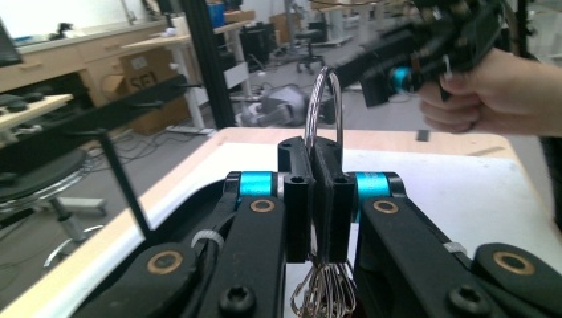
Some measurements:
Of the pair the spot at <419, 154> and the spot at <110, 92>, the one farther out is the spot at <110, 92>.
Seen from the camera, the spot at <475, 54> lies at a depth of 21 centimetres.
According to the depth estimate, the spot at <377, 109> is 229 centimetres from the camera.
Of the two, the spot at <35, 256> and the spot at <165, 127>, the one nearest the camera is the spot at <35, 256>.
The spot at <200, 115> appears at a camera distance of 223 centimetres.
